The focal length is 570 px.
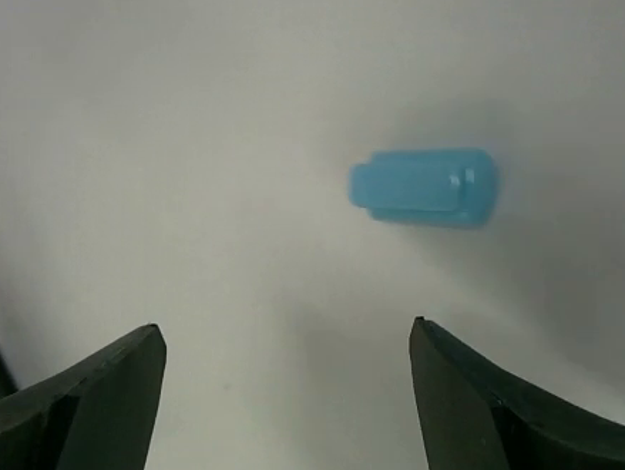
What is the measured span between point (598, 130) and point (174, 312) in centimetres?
21.5

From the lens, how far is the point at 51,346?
0.399 meters

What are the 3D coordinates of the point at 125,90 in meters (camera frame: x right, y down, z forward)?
(-0.104, -0.080, 0.314)

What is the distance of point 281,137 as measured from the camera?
0.233 metres

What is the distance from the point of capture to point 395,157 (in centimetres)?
18.1

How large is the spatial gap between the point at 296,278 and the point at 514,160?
99 mm

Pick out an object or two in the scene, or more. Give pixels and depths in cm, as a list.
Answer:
- small blue cap (424, 188): 17.1 cm

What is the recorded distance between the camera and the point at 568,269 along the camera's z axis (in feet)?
0.514

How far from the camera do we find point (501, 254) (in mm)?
170

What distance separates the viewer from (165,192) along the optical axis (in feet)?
0.956

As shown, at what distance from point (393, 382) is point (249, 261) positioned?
0.281ft

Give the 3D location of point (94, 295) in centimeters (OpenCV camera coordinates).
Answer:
(-13.8, 3.8, 35.2)

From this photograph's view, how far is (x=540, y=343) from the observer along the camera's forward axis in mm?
162

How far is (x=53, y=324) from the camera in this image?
39.6 cm

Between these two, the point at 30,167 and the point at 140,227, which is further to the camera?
the point at 30,167

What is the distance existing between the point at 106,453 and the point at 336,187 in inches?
5.23

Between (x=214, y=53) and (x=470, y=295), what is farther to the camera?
(x=214, y=53)

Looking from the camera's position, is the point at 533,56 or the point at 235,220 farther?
the point at 235,220
